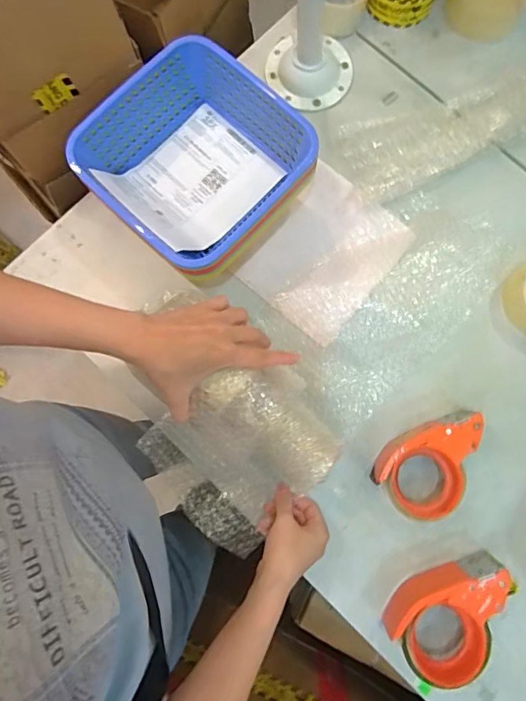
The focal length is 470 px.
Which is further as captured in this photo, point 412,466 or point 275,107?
point 412,466

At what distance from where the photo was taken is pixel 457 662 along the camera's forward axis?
510 mm

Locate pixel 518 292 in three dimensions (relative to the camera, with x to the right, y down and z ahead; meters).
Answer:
(0.322, -0.074, 0.563)

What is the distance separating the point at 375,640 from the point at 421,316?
386 mm

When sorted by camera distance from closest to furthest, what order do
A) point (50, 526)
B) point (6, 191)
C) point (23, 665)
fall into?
point (23, 665) < point (50, 526) < point (6, 191)

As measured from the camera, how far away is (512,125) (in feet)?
1.926

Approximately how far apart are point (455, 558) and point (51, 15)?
0.764 m

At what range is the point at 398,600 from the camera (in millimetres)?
562

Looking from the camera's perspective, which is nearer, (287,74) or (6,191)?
(287,74)

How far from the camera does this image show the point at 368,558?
57.1cm

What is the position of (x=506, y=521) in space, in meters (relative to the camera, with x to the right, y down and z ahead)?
(0.298, 0.207, 0.563)

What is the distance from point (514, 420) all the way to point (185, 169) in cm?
53.1

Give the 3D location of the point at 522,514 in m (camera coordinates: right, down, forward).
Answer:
(0.318, 0.199, 0.562)

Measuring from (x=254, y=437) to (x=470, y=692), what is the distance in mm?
398

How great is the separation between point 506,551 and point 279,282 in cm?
43.4

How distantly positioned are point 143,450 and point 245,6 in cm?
71.9

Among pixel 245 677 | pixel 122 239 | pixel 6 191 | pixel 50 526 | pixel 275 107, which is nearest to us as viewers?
pixel 50 526

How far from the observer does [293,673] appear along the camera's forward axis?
2.301 ft

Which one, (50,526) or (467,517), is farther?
(467,517)

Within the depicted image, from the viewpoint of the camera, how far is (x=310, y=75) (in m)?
0.630

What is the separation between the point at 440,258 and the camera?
1.917 ft

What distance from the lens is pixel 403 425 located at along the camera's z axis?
587mm

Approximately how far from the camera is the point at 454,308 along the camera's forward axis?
576 millimetres
